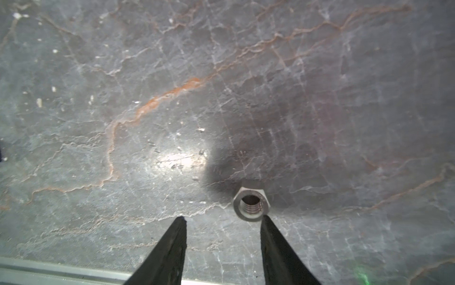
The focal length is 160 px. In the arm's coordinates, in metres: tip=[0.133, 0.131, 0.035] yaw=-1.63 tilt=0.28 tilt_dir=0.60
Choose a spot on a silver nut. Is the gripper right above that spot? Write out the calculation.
Silver nut: pixel (251, 206)
Spot straight below the gripper: (228, 198)
Offset right in the picture ≈ 0.017 m
Offset up in the picture ≈ -0.001 m
Picture right, in the arm's axes = (cos(yaw), sin(yaw)) = (cos(-1.63), sin(-1.63)) = (-0.059, -0.998)
Picture up, in the arm's axes = (-sin(yaw), cos(yaw)) = (0.998, -0.059)
Move = offset right · picture right + offset up · picture up = 0.017 · (-0.059, -0.998) + (-0.001) · (0.998, -0.059) = (-0.002, -0.017) m
Goal = tip + move = (0.133, 0.131) + (-0.002, -0.017) = (0.131, 0.114) m
Length of the move = √((-0.002)² + (-0.017)²) = 0.017 m
Lined up (within 0.02 m)? 0.017 < 0.02, so yes
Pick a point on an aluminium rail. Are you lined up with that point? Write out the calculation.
Aluminium rail: pixel (49, 268)
Spot straight below the gripper: (228, 198)
Offset right in the picture ≈ -0.201 m
Offset up in the picture ≈ -0.105 m
Picture right, in the arm's axes = (cos(yaw), sin(yaw)) = (cos(-1.63), sin(-1.63)) = (-0.059, -0.998)
Picture up, in the arm's axes = (-sin(yaw), cos(yaw)) = (0.998, -0.059)
Move = offset right · picture right + offset up · picture up = -0.201 · (-0.059, -0.998) + (-0.105) · (0.998, -0.059) = (-0.093, 0.207) m
Goal = tip + move = (0.133, 0.131) + (-0.093, 0.207) = (0.040, 0.338) m
Length of the move = √((-0.093)² + 0.207²) = 0.227 m
Lined up (within 0.02 m)? 0.227 ≥ 0.02, so no
